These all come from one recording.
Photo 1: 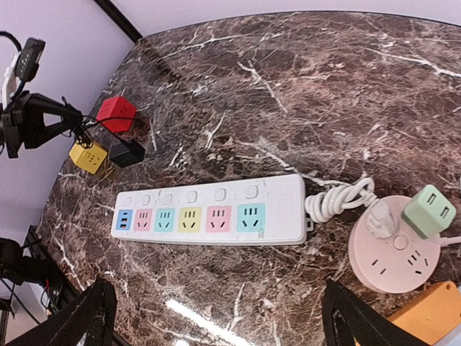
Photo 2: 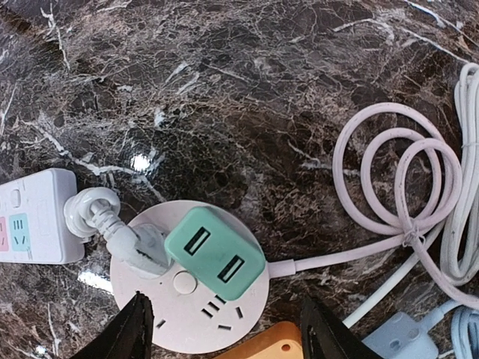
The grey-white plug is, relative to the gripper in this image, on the left.
